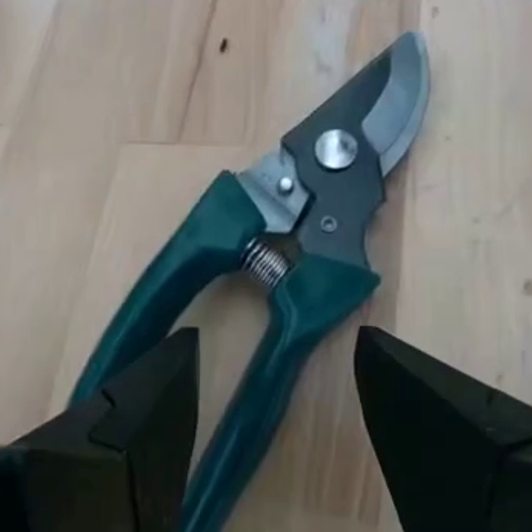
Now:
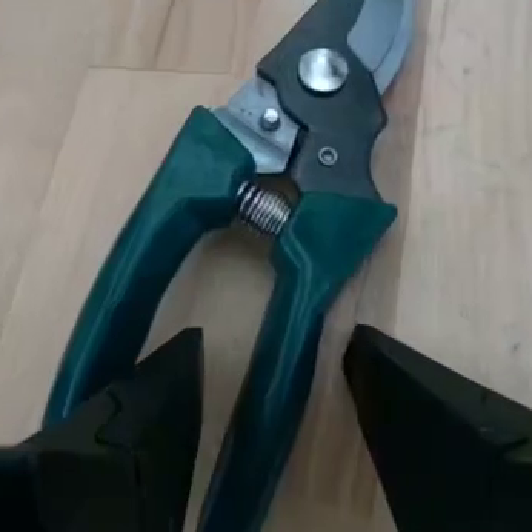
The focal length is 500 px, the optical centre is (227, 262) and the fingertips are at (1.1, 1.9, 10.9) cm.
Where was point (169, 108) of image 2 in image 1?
[193, 176]
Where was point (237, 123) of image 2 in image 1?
[256, 186]
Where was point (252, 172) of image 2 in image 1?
[262, 231]
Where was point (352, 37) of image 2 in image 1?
[366, 124]
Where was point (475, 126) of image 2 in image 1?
[457, 186]
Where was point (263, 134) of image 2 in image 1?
[278, 197]
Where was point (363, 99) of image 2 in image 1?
[368, 177]
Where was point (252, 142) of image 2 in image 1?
[267, 204]
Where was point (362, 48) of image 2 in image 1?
[373, 134]
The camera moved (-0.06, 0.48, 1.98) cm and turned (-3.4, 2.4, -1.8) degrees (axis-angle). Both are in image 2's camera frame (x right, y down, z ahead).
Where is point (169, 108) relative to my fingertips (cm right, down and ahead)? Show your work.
In image 1: (193, 176)
Lens distortion: small
With the camera's turn undone = (193, 176) rotated by (3.4, -2.4, 1.8) degrees = (175, 143)
Disparity in y = 143 − 108 = 35 px
Pixels from centre = 143 − 262 = -119 px
Depth = (focal length × move down − pixels from centre × move ahead) / disparity = (500 × 0.48 − (-119) × 1.98) / 35 = (240 − (-235.62)) / 35 = 475.62 / 35 = 13.6 cm
Right of the camera = (x − centre x) × depth / focal length = (169 − 227) × 13.6 / 500 = -1.6 cm
Down from the camera = (y − centre y) × depth / focal length = (108 − 262) × 13.6 / 500 = -4.2 cm
From the fingertips = (right, down, depth) − fingertips = (-1.6, -4.2, 13.6) − (1.1, 1.9, 10.9) = (-2.7, -6.1, 2.7) cm
If I closed now, would that point be between the fingertips? no
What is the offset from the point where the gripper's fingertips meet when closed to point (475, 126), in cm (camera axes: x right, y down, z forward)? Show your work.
In image 1: (457, 186)
Lens distortion: small
With the camera's turn undone = (457, 186) rotated by (3.4, -2.4, 1.8) degrees = (437, 164)
Disparity in x = 437 − 475 = -38 px
Pixels from centre = 437 − 227 = 210 px
Depth = (focal length × move right − pixels from centre × move ahead) / disparity = (500 × (-0.06) − 210 × 1.98) / (-38) = (-30 − 415.8) / (-38) = -445.8 / (-38) = 11.7 cm
Right of the camera = (x − centre x) × depth / focal length = (475 − 227) × 11.7 / 500 = 5.8 cm
Down from the camera = (y − centre y) × depth / focal length = (126 − 262) × 11.7 / 500 = -3.2 cm
From the fingertips = (right, down, depth) − fingertips = (5.8, -3.2, 11.7) − (1.1, 1.9, 10.9) = (4.7, -5.1, 0.8) cm
If I closed now, would that point be between the fingertips? no
